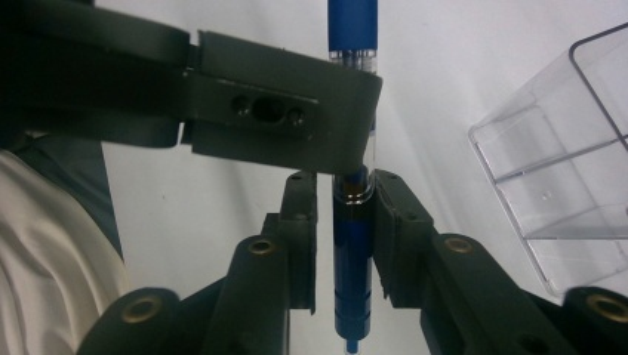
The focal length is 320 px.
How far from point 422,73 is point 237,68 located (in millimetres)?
216

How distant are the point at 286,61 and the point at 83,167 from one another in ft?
0.930

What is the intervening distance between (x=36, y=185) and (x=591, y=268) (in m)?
0.409

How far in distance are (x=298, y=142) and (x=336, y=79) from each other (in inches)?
0.60

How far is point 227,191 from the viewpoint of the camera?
234 mm

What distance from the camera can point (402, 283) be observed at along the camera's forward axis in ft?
0.258

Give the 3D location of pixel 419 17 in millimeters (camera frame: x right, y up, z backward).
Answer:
(84, 127, -254)

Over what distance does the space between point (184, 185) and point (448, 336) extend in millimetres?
215

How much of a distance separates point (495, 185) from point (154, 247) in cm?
24.5

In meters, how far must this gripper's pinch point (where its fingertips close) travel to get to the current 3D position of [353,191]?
0.026

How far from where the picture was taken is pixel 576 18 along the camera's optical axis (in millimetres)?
246

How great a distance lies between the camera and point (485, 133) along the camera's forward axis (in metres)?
0.230

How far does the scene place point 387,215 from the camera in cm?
8.1

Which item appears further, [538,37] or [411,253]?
[538,37]

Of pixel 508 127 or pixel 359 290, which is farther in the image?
pixel 508 127

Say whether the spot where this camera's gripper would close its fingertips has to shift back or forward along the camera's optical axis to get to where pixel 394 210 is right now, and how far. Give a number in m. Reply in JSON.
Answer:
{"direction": "back", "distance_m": 0.033}

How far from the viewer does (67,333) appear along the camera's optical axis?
219 millimetres

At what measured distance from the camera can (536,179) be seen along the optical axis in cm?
22.4

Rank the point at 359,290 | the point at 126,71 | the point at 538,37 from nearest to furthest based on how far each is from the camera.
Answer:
1. the point at 126,71
2. the point at 359,290
3. the point at 538,37

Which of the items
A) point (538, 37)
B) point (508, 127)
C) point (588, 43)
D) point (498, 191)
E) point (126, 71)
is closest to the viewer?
point (126, 71)

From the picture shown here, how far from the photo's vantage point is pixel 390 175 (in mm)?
104

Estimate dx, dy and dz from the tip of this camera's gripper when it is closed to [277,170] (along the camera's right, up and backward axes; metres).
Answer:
(-0.035, 0.011, -0.123)

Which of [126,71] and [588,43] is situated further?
[588,43]

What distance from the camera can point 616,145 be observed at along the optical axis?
128mm

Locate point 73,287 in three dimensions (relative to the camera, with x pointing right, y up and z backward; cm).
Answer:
(-16.7, -7.7, -22.2)

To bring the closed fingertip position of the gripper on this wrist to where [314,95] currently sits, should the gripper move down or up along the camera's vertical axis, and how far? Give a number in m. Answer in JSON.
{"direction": "up", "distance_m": 0.023}

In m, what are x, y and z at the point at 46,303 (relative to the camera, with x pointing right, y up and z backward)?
(-0.185, -0.088, -0.221)
